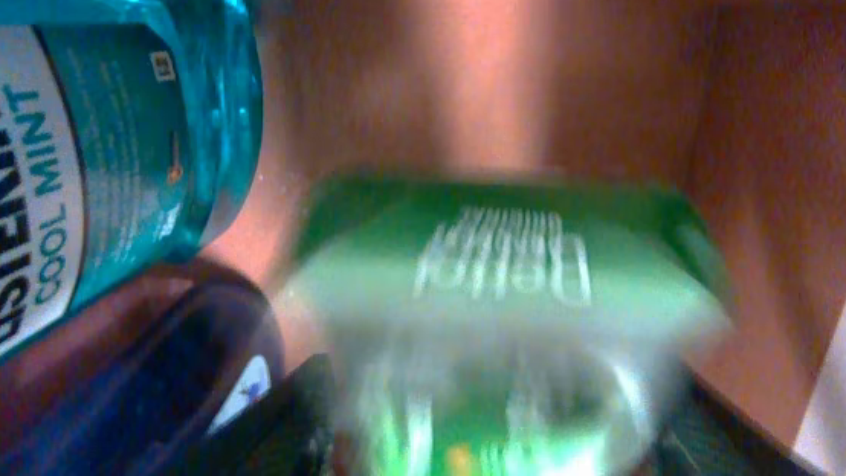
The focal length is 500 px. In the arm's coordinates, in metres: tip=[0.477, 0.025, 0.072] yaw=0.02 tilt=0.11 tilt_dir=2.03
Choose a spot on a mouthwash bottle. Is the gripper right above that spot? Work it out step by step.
Mouthwash bottle: at (125, 66)
Where the gripper would land: (489, 226)
Gap right in the picture ≈ -0.073 m
Gap up in the picture ≈ 0.056 m
Picture right, in the arm's axes = (cos(yaw), sin(yaw)) = (cos(0.02), sin(0.02)) = (1.000, 0.020)
Picture up, in the arm's axes = (-sin(yaw), cos(yaw)) = (-0.020, 1.000)
Move = gap right × picture right + gap up × picture up = -0.073 × (1.000, 0.020) + 0.056 × (-0.020, 1.000) = (-0.074, 0.055) m
New position = tip + move = (0.477, 0.025) + (-0.074, 0.055) = (0.403, 0.080) m
Distance to move = √((-0.074)² + 0.055²) = 0.092 m
Lined up (within 0.02 m)? 0.092 ≥ 0.02, so no
